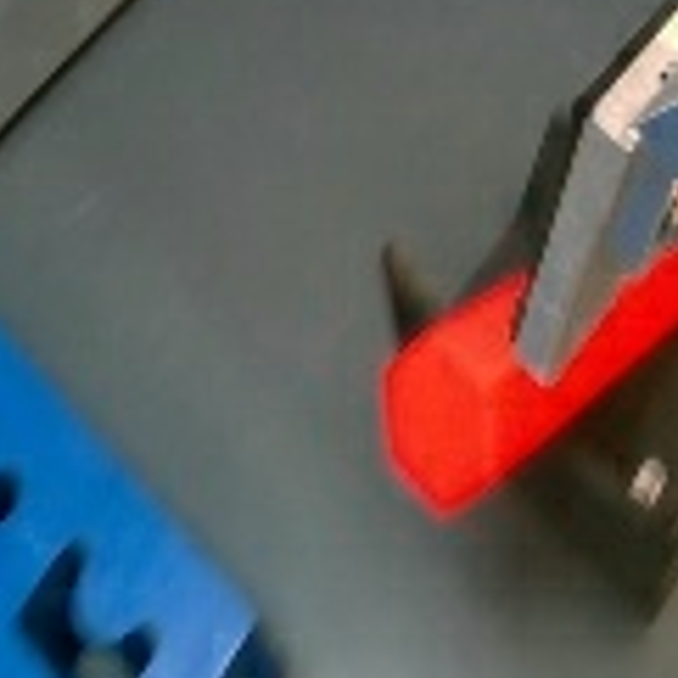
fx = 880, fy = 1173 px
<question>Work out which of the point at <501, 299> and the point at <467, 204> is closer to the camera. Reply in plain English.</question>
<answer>Going with the point at <501, 299>.</answer>
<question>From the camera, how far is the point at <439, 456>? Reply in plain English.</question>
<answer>About 10 inches.</answer>
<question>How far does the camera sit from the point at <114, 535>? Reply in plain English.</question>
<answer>Somewhere near 13 inches.</answer>
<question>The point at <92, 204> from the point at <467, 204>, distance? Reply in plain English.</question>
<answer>About 8 inches, straight-line.</answer>
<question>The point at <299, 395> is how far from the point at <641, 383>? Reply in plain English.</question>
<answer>Just about 6 inches.</answer>
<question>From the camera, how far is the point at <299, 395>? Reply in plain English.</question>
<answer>15 inches from the camera.</answer>
